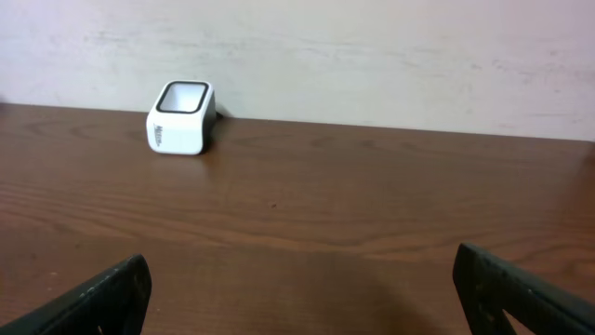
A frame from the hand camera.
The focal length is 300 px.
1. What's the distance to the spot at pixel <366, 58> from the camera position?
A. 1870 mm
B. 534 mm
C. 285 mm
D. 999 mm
B. 534 mm
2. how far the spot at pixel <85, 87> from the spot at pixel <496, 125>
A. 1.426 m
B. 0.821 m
B. 0.821 m
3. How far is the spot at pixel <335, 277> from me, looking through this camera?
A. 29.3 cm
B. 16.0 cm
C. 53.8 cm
A. 29.3 cm
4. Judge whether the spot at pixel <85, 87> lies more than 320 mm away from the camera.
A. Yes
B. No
A. Yes
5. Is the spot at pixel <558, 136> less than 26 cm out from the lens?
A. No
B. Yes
A. No
